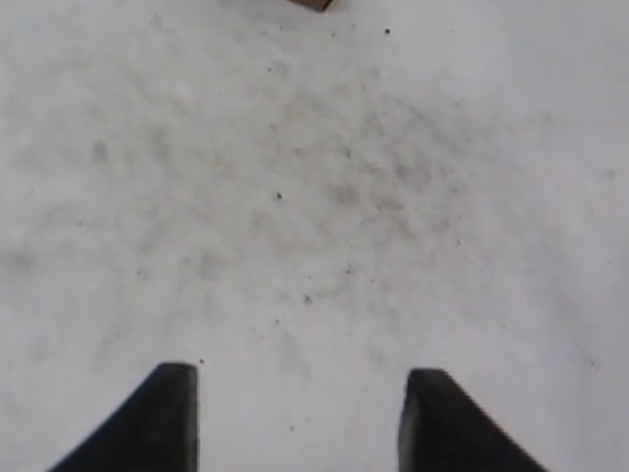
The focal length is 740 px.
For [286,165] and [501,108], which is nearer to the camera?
[286,165]

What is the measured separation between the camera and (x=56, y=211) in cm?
28.3

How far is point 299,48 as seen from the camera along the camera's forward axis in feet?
1.375

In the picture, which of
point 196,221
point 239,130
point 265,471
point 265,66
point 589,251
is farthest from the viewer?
point 589,251

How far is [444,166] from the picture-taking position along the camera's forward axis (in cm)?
43.5

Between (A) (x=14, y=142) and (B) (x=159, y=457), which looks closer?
(B) (x=159, y=457)

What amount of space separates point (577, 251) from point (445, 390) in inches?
15.12

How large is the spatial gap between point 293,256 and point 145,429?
0.805ft

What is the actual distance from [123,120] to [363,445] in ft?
0.569

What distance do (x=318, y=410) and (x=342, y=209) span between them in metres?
0.109

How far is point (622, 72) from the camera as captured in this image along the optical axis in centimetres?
64.6

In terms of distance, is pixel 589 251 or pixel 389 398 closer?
pixel 389 398

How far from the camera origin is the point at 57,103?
309mm

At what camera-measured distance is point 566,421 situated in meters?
0.379

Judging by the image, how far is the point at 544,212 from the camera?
46.7cm

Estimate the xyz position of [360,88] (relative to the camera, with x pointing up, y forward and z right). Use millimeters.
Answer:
(86, 431, 27)

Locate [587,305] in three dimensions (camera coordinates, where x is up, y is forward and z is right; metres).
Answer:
(-0.041, 0.440, 0.160)

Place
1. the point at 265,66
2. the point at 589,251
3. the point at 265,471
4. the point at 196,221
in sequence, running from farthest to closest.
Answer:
the point at 589,251 > the point at 265,66 > the point at 196,221 > the point at 265,471

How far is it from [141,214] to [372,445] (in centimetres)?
13.5

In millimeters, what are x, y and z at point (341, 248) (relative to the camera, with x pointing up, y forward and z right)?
(-6, 355, 13)

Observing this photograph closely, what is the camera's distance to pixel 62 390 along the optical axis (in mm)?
249

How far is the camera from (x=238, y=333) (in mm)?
299

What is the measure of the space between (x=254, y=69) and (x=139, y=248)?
138 millimetres
